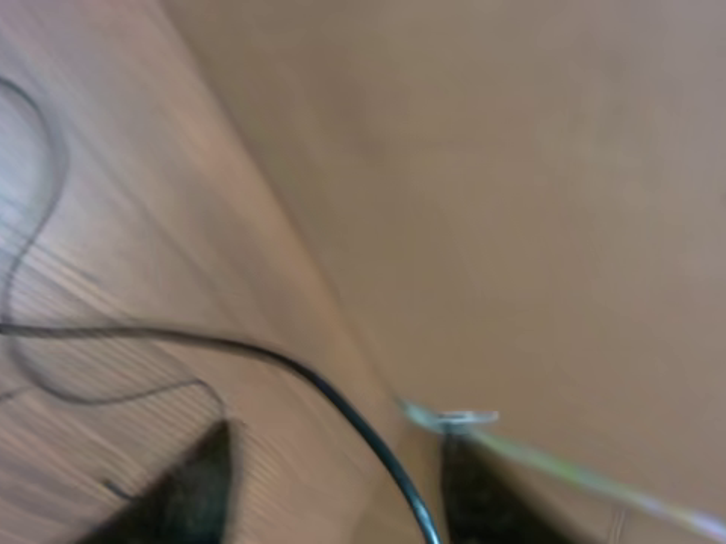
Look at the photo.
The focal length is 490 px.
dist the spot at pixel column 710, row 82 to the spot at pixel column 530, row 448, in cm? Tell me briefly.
75.2 centimetres
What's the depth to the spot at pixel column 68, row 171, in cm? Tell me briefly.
Around 46.0 centimetres.
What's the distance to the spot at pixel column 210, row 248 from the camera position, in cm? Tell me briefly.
Roughly 61.3 centimetres.
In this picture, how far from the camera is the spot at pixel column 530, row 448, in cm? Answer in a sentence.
Its depth is about 93.5 centimetres.
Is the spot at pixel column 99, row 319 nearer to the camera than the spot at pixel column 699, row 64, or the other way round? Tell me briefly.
the spot at pixel column 699, row 64
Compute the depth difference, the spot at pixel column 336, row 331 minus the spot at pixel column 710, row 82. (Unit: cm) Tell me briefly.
Approximately 51.0 centimetres.
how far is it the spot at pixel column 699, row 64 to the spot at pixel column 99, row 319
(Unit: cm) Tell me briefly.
~56.7 centimetres
